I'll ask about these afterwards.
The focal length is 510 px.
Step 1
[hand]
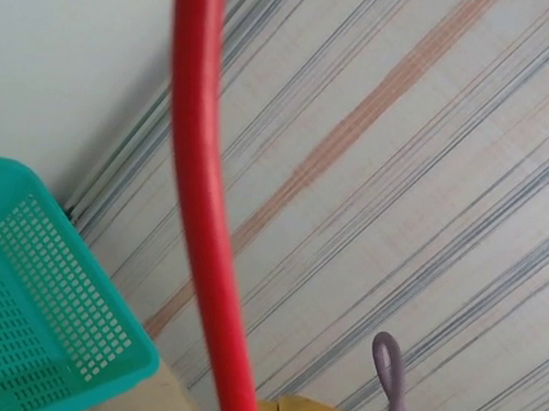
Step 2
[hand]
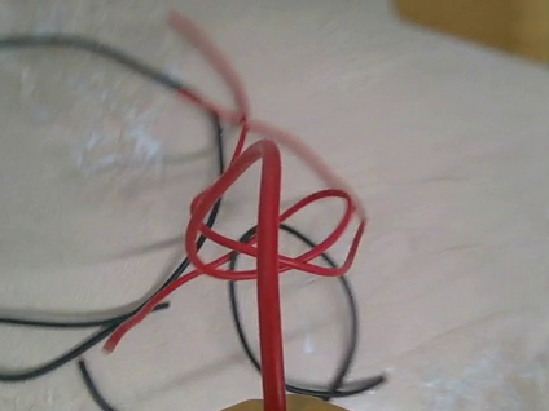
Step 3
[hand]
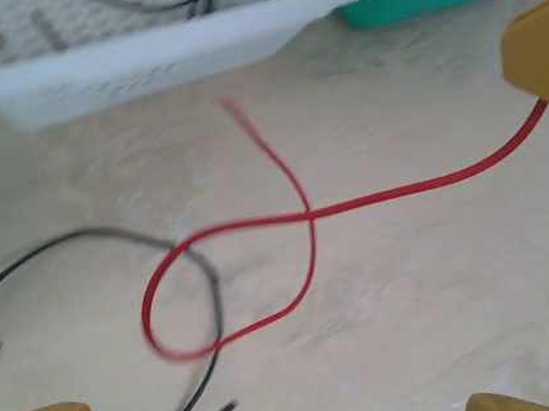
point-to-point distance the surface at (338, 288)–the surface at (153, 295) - 11.9 centimetres.
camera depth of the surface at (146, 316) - 28.8 centimetres.
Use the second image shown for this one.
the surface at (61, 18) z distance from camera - 25.2 centimetres.
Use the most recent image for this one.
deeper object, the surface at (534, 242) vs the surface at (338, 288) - The surface at (534, 242).
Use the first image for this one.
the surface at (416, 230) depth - 70.0 centimetres.
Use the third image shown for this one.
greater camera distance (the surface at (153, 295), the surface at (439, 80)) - The surface at (439, 80).
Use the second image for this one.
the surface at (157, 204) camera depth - 25.0 centimetres.
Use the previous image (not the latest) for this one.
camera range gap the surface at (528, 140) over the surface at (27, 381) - 13.8 centimetres.
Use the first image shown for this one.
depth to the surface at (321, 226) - 75.1 centimetres.
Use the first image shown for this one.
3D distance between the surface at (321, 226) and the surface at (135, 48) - 40.0 centimetres.
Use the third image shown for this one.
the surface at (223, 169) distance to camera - 33.7 centimetres.
